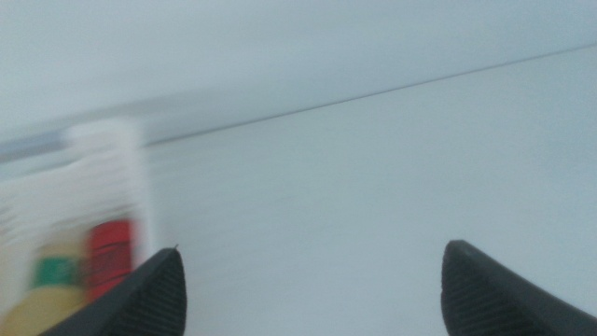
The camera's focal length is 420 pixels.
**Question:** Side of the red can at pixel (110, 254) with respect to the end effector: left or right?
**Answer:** left

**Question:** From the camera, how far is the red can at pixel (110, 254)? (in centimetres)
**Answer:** 40.8

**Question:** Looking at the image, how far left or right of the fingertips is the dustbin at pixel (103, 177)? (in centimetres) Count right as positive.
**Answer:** -18.8

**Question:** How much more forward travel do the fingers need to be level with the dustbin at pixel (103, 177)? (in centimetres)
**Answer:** 27.1

